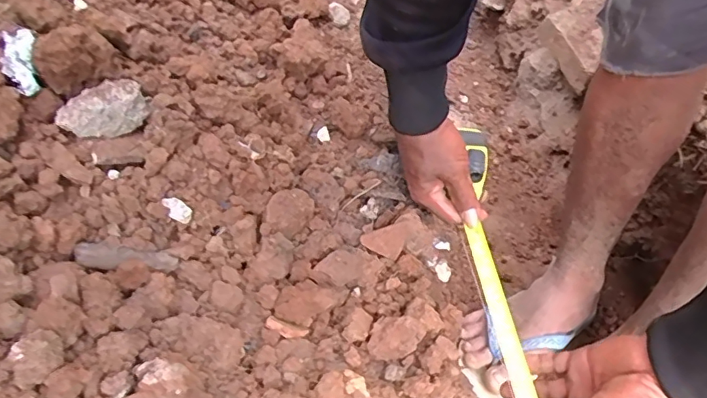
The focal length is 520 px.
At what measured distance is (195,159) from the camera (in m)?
0.44

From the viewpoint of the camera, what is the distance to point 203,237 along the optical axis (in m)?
0.42

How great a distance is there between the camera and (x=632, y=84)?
1.758ft

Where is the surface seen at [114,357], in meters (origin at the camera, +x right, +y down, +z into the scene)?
(-0.138, 0.092, 0.305)

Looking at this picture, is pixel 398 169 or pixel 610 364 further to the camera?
pixel 398 169

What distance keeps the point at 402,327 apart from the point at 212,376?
0.15 metres

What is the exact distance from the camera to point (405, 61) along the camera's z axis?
16.78 inches

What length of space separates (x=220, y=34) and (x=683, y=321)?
0.54 m

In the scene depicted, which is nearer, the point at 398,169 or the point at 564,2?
the point at 398,169

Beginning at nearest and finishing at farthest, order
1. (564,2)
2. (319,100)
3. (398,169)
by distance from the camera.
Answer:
1. (398,169)
2. (319,100)
3. (564,2)

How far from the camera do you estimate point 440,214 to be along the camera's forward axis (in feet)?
1.73

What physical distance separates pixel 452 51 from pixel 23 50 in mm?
339

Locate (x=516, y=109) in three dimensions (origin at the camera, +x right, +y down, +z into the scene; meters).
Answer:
(0.342, -0.187, 1.069)

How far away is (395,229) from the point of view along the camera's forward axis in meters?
0.48

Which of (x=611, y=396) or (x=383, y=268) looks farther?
(x=383, y=268)

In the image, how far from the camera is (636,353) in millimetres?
385

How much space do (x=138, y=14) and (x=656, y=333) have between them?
56.7 cm

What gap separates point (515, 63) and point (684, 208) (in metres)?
0.55

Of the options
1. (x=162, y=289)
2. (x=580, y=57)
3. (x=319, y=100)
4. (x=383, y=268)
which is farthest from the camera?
(x=580, y=57)

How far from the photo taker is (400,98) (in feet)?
1.50

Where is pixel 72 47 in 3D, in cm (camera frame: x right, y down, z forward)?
(-20.3, -11.0, 38.7)

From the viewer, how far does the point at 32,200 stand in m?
0.36

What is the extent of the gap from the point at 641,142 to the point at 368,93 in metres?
0.32
